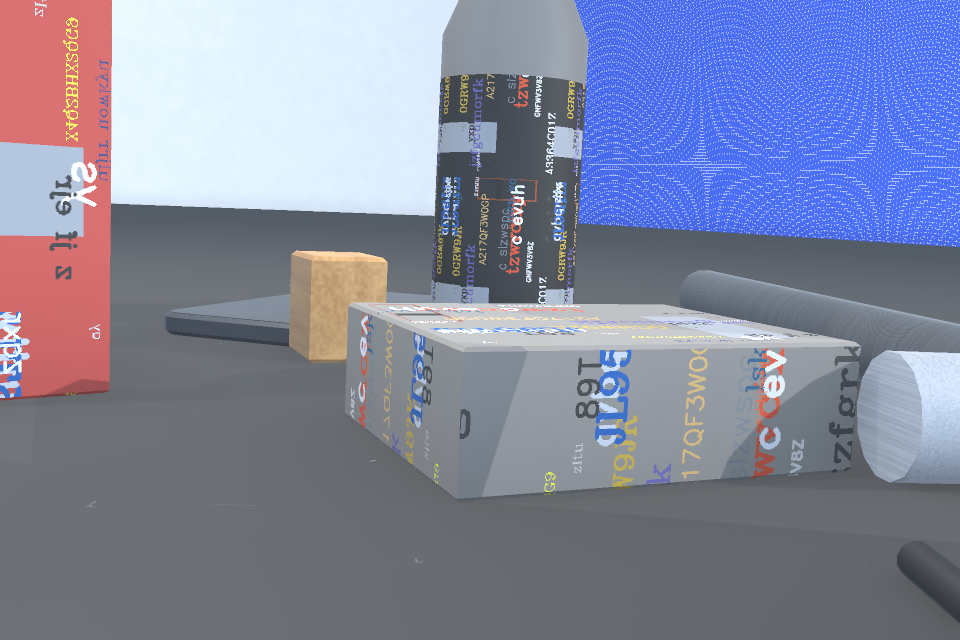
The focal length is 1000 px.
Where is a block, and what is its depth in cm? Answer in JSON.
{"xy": [329, 299], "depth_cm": 31.6}
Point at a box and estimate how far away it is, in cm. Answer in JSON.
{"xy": [596, 395], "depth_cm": 18.5}
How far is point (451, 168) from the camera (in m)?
0.356
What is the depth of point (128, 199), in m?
3.338
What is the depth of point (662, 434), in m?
0.192
